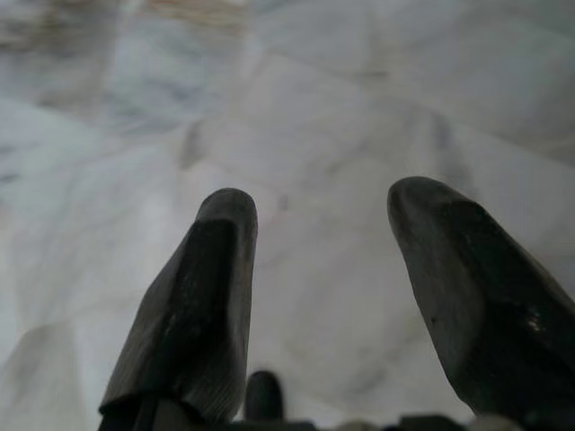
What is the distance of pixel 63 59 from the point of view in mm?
893

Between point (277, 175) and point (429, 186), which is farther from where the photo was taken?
point (277, 175)

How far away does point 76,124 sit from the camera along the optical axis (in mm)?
840

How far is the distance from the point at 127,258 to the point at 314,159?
1.473 ft

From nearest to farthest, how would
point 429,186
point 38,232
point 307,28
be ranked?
point 429,186 → point 38,232 → point 307,28

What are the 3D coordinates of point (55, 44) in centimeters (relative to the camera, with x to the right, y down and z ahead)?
(-58.1, -41.5, 90.9)

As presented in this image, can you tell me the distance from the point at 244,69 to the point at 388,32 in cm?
36.3

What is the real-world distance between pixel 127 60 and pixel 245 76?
0.295 m

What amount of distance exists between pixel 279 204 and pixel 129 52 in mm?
537

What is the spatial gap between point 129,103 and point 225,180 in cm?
30.3

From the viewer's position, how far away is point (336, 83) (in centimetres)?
85.1

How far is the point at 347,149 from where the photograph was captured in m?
0.808

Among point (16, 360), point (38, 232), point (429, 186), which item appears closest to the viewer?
point (429, 186)

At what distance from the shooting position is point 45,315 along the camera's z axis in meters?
0.715

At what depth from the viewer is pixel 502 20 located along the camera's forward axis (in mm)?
896

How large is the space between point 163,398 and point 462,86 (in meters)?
0.944

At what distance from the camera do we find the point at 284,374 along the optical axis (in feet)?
2.144

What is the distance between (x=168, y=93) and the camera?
85.2cm

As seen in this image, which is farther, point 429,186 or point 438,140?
point 438,140

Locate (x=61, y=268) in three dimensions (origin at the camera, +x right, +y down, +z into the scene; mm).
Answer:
(-471, 121, 756)

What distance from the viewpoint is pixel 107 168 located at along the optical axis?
0.811 m

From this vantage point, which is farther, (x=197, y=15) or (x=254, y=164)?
(x=197, y=15)

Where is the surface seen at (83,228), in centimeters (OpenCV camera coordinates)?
(-43.9, 3.8, 78.0)
